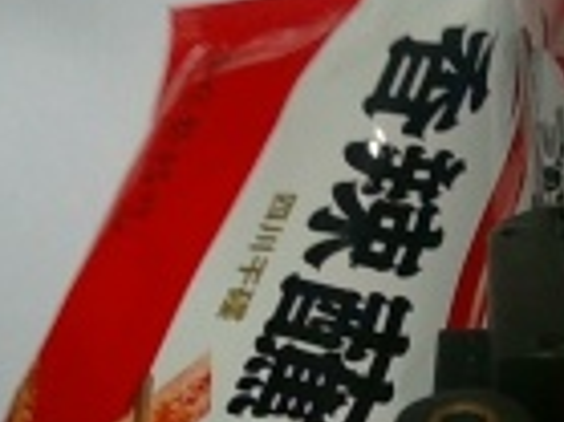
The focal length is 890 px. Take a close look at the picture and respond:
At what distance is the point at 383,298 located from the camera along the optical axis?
0.208 meters

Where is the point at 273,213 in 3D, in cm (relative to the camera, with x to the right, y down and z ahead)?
(-0.1, 0.1, 23.1)

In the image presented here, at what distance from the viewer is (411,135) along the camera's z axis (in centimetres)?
22.9

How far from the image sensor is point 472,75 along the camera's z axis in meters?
0.233

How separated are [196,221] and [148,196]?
0.018m

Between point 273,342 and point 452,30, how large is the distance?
0.100 m

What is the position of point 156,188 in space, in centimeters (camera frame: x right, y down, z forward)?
(-3.1, -0.6, 24.9)

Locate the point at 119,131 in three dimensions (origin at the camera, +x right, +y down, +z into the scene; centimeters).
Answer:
(-4.3, -2.2, 26.6)

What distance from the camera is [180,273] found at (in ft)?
0.758

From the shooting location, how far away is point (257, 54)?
10.36 inches

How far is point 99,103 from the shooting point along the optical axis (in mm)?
275

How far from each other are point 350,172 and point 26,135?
10.1 centimetres

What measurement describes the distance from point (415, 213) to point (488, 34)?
0.194ft

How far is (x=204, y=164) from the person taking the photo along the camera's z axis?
248mm

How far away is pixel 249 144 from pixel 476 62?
0.213 feet

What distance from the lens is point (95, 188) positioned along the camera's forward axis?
257 mm

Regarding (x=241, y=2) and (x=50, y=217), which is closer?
(x=50, y=217)

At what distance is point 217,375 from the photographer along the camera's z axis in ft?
0.694

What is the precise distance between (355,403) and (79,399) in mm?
67
